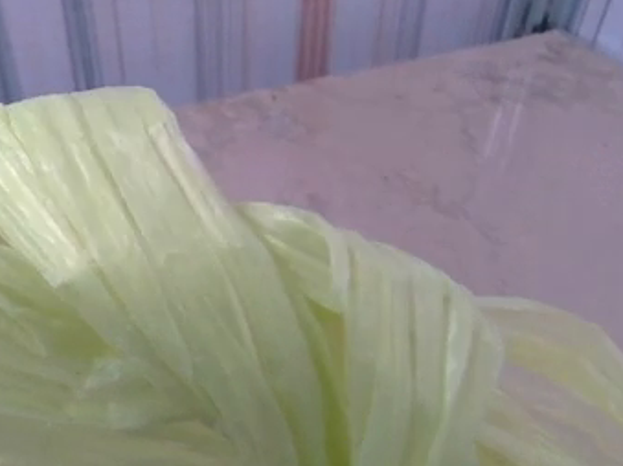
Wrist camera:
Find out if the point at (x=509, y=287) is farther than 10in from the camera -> Yes.
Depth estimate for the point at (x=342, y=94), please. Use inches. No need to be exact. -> 26
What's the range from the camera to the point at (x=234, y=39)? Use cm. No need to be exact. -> 69
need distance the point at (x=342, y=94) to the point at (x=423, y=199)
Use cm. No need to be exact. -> 16
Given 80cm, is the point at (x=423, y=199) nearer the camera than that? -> Yes.
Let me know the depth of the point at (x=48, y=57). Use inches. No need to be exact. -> 24
